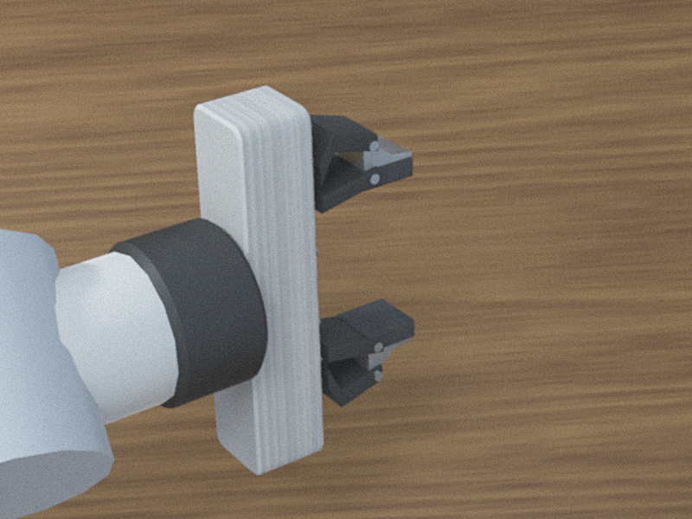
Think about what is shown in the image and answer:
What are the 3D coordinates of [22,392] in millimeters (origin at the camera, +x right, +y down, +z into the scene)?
(-117, 48, 639)

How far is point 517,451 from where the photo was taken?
3.007 feet

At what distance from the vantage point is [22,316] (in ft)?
2.143

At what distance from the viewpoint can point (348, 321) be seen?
0.782 m

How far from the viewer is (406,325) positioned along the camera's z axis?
781 mm

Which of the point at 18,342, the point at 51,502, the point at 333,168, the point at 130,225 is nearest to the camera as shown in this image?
the point at 18,342

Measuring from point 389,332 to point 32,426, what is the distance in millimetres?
195

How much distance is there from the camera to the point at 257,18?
1.003 m

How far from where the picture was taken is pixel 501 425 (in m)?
0.921

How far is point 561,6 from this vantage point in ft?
3.317

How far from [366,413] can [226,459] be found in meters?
0.077

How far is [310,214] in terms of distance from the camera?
0.717 metres

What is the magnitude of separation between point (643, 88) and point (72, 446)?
0.472 m

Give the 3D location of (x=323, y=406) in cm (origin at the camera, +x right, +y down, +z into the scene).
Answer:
(-1.2, 7.7, 92.2)

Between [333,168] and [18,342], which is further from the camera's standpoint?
[333,168]

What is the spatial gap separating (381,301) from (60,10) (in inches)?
12.39

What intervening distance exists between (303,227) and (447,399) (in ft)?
0.775

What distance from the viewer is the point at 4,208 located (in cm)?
95.7

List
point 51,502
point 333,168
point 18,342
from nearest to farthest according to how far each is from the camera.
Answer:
point 18,342
point 51,502
point 333,168

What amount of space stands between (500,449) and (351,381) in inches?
6.55

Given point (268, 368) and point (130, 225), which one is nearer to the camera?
point (268, 368)

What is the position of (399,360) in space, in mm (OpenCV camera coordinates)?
(28, 53, 932)

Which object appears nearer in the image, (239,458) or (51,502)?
(51,502)
